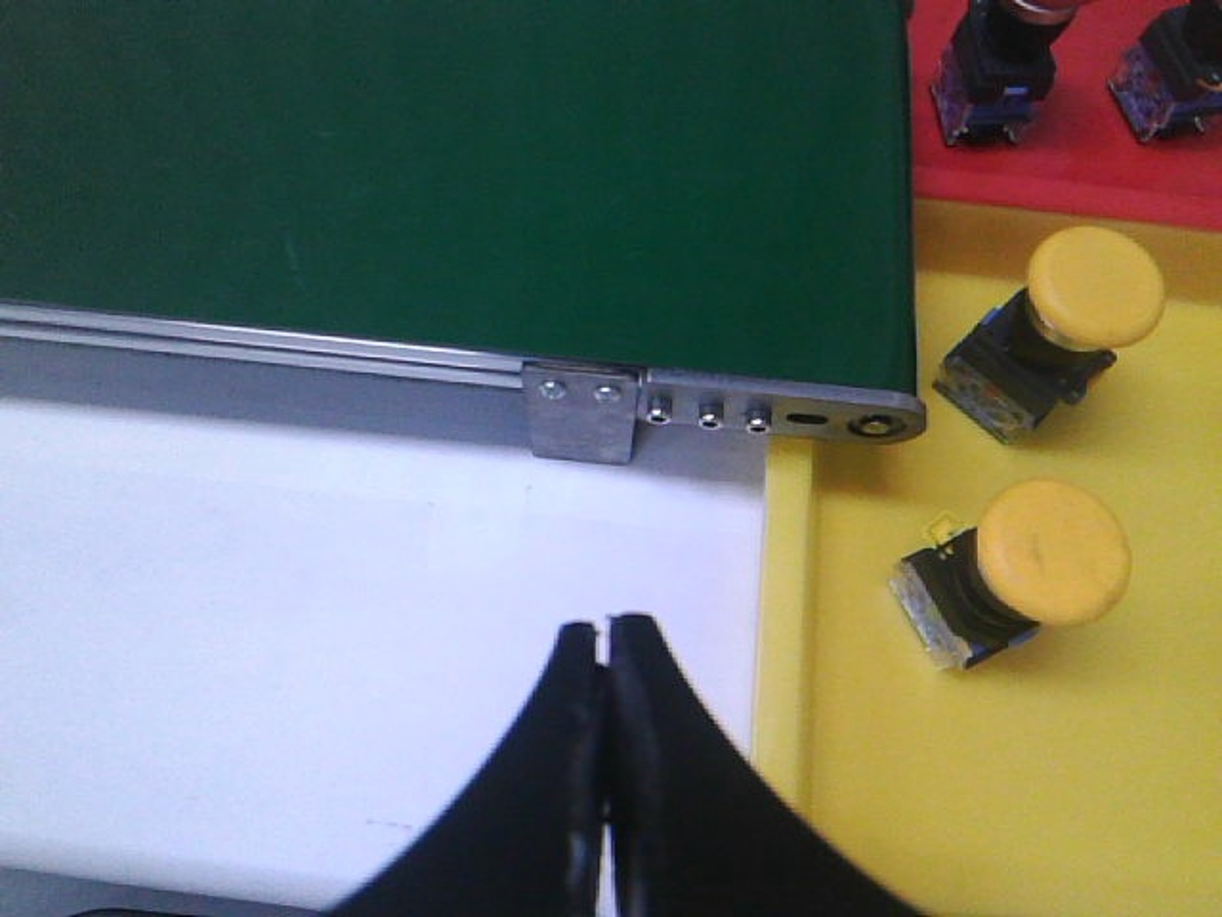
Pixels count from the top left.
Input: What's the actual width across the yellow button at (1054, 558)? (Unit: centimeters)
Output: approx. 3.7 centimeters
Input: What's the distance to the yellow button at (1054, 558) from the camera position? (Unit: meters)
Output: approx. 0.237 meters
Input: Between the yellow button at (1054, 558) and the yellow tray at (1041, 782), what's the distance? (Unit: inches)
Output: approx. 3.6 inches
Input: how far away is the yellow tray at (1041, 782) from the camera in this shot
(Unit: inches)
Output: approx. 11.3 inches
